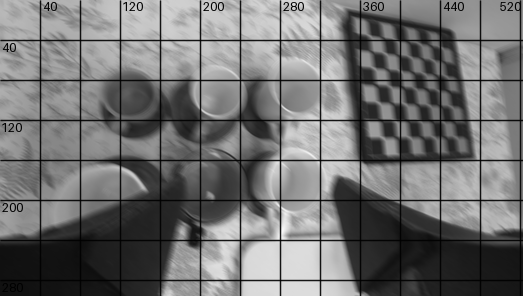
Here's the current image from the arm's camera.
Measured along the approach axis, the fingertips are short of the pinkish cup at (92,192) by 3.1 in.
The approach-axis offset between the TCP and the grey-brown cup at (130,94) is 8.7 in.
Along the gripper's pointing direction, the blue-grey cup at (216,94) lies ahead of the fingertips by 9.5 in.
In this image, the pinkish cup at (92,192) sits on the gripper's left.
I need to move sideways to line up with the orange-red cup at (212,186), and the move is 3.0 in to the left.
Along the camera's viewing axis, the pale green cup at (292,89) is 16.5 in out.
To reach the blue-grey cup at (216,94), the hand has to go left.
